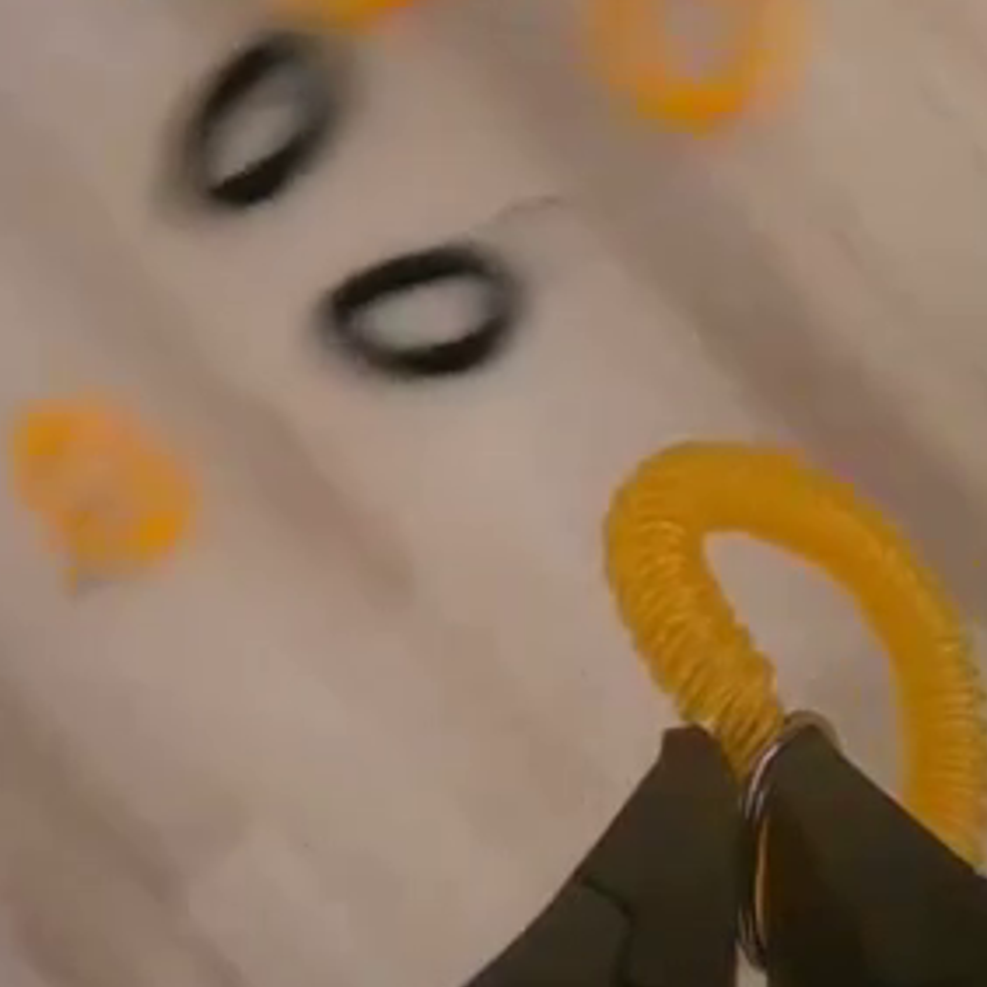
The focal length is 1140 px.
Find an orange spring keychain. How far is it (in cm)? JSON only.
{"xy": [103, 488], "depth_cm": 35.0}
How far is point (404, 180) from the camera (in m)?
0.33
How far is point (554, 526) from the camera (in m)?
0.34
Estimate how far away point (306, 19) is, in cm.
32.8
